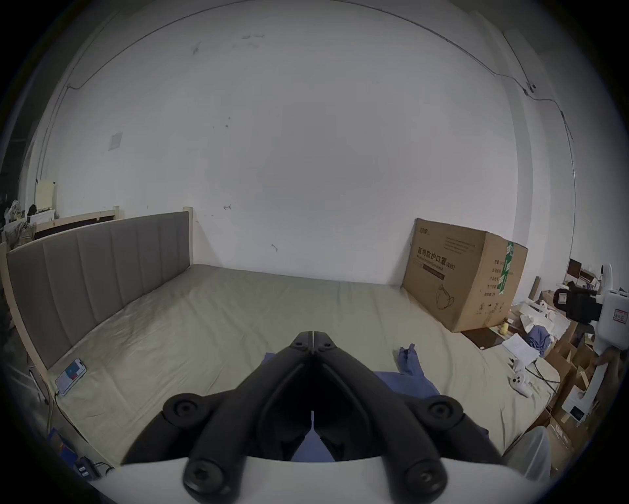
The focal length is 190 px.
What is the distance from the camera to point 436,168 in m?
1.081

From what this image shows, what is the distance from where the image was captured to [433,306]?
87.0 cm

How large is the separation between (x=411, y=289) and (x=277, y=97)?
5.083 ft

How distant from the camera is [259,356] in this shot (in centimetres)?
48.5

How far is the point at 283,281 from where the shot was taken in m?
1.073

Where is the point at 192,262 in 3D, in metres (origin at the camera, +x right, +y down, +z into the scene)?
(-0.852, 0.065, 1.117)

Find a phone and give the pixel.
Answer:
(71, 375)

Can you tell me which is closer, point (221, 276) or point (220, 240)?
point (221, 276)

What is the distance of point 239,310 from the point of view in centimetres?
70.2

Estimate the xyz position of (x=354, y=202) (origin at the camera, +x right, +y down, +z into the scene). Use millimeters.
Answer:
(247, -312, 1122)

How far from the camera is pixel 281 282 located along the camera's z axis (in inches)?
41.67

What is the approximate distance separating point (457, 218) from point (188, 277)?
193.0cm

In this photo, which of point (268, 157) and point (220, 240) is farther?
point (220, 240)

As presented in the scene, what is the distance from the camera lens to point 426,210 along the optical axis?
115.8 centimetres

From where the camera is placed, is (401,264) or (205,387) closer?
(205,387)

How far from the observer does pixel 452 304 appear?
28.76 inches

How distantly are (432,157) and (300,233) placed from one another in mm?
1107

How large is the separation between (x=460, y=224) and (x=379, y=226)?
75.1 centimetres
